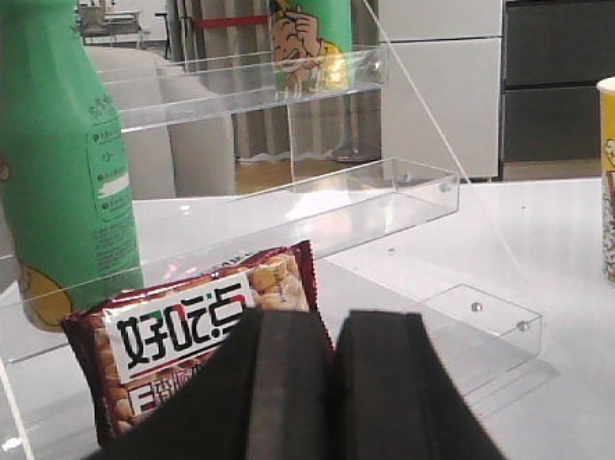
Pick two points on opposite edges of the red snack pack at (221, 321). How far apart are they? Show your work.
Real span ≈ 13.5 cm
Endpoints: (86, 379), (315, 281)
Span in the image = √((315 - 86)² + (379 - 281)²) = 249 px
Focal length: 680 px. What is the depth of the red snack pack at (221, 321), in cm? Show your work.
Distance from the camera = focal length × real span / span in the image = 680 × 13.5 / 249 = 36.9 cm
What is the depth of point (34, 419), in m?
0.468
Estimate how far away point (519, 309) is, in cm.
57.8
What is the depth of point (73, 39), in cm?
34.6
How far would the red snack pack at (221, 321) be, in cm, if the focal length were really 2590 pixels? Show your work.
Distance from the camera = focal length × real span / span in the image = 2590 × 13.5 / 249 = 140.4 cm
